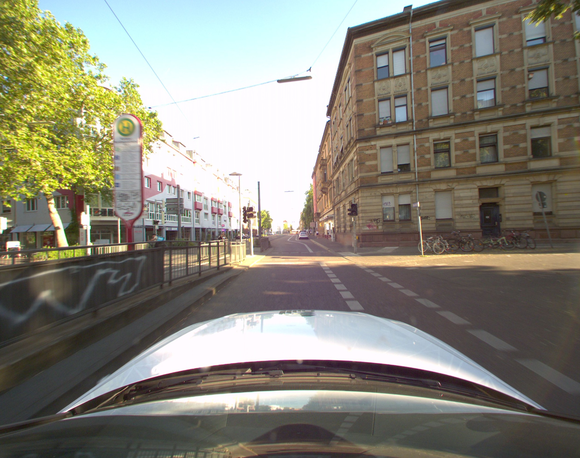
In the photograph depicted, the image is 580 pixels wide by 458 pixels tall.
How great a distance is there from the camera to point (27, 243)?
25.3m

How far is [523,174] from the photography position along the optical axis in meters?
14.2

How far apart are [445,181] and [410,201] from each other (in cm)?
248

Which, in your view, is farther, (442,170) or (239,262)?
(442,170)

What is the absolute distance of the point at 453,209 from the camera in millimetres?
15501

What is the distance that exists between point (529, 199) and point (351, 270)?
49.5 ft

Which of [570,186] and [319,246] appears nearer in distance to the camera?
[570,186]

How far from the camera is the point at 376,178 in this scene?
55.1 ft

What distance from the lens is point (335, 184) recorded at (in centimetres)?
2744

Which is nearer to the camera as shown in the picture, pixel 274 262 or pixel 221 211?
pixel 274 262

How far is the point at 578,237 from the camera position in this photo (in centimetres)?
1338

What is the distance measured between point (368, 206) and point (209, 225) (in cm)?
4038

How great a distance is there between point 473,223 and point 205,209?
45.7 metres

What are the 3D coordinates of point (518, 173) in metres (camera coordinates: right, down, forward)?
(14.58, -3.50, 14.12)

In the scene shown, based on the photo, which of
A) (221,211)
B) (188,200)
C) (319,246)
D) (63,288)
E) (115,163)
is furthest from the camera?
(221,211)

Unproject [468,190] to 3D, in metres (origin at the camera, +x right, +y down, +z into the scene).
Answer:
(12.13, -2.58, 15.08)

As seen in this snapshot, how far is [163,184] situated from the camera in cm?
3227

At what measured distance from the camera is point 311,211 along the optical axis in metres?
69.7

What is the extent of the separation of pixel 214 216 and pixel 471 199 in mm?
49034

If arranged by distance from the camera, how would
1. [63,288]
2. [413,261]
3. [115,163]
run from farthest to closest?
1. [413,261]
2. [115,163]
3. [63,288]

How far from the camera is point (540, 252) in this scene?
1034 cm

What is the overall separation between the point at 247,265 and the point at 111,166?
623 centimetres

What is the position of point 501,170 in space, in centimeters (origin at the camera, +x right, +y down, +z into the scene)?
(1388, -377, 1451)
